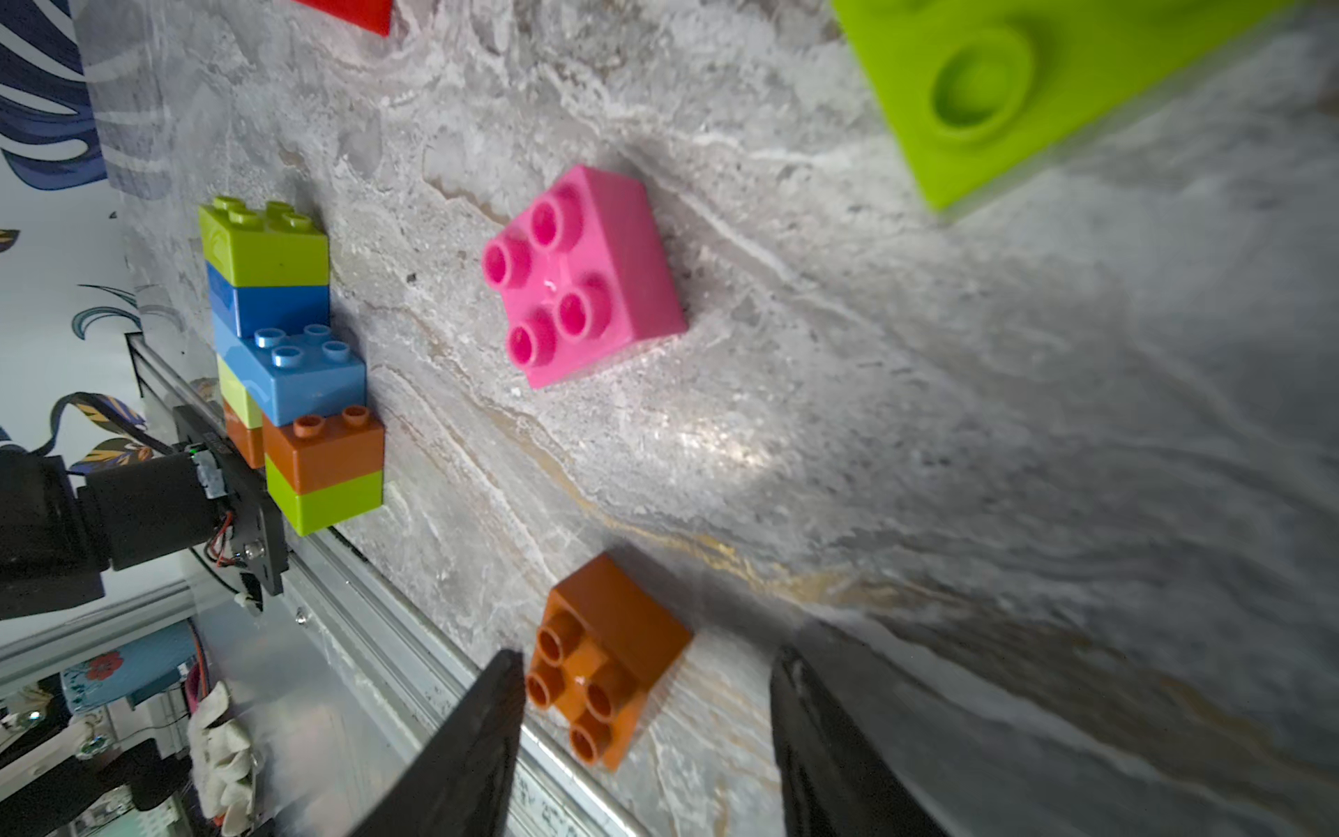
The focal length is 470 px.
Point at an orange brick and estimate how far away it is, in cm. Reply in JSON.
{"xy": [611, 640], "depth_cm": 10.5}
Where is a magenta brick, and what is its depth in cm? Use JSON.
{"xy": [574, 263], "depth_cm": 8.7}
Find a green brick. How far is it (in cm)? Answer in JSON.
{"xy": [267, 251], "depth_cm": 17.2}
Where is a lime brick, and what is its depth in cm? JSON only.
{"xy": [992, 77], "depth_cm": 4.7}
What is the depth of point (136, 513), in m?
0.29
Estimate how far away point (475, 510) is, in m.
0.16
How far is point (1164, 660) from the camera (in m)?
0.06
